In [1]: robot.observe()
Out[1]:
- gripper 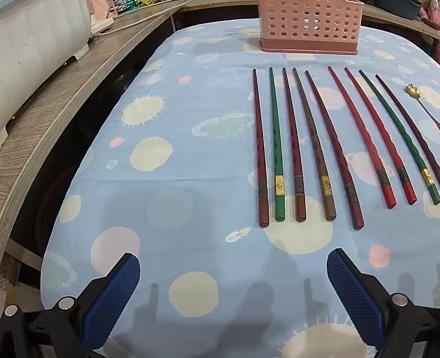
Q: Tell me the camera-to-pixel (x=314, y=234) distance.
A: 16.0 cm
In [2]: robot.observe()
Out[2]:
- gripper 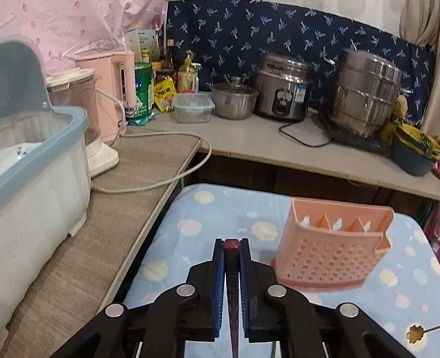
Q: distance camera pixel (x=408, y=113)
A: 86.9 cm
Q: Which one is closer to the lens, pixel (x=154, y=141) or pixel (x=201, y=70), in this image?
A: pixel (x=154, y=141)
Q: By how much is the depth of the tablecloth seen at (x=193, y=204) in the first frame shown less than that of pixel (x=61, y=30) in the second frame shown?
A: 22.8 cm
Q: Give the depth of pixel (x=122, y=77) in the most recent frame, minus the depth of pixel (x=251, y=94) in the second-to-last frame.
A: 24.8 cm
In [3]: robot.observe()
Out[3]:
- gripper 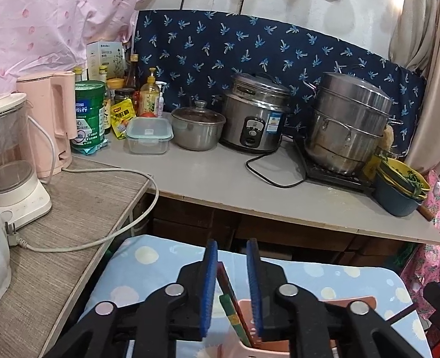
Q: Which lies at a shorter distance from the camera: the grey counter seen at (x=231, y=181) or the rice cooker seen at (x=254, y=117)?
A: the grey counter
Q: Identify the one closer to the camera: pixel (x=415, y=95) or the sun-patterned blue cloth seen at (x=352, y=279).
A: the sun-patterned blue cloth seen at (x=352, y=279)
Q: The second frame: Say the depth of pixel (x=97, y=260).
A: 29.5 cm
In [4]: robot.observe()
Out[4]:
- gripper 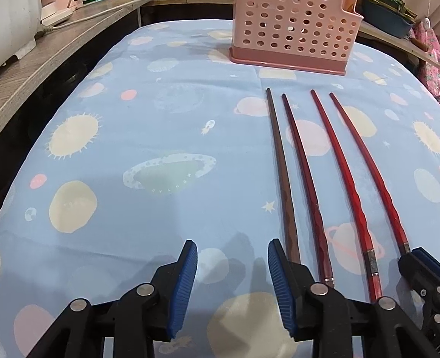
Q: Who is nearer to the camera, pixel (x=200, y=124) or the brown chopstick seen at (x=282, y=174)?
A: the brown chopstick seen at (x=282, y=174)
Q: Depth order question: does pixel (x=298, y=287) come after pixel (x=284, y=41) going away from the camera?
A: no
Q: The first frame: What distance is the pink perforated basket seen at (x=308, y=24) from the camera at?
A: 30.0 cm
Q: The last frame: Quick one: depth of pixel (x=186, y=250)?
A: 10.7 cm
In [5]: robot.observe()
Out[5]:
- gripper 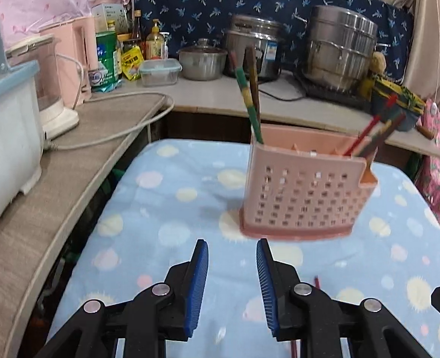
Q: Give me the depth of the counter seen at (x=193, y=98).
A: 65.0 cm
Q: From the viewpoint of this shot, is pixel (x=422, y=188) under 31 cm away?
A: no
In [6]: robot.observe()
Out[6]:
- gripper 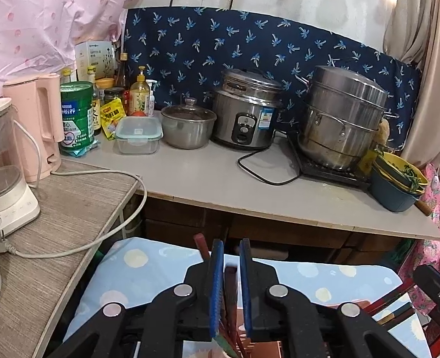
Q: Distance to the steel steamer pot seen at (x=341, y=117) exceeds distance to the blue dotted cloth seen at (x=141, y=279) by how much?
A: 25.0 cm
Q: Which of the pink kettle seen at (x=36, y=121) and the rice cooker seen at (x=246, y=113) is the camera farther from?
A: the rice cooker
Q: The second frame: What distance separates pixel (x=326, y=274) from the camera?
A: 31.7 cm
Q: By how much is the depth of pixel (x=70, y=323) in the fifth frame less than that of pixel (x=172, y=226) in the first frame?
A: 12.8 cm
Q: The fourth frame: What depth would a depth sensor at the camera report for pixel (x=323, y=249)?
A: 14.0 cm
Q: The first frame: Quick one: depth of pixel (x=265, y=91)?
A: 27.4 cm
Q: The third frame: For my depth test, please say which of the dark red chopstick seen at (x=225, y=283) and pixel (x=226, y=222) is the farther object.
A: pixel (x=226, y=222)
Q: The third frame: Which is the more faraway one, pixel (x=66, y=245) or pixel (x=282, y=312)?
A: pixel (x=66, y=245)
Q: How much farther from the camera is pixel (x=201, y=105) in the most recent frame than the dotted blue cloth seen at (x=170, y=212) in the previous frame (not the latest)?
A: 69.6 cm
